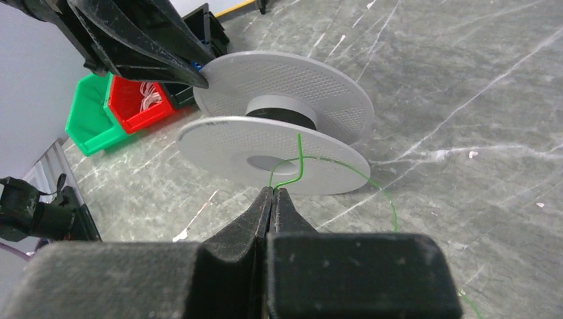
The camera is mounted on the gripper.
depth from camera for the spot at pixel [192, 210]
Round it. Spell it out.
Forty-six centimetres
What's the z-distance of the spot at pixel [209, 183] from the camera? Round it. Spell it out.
Forty-seven centimetres
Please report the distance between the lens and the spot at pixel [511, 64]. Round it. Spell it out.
Thirty-four centimetres
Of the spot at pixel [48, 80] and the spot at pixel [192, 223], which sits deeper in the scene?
The spot at pixel [48, 80]
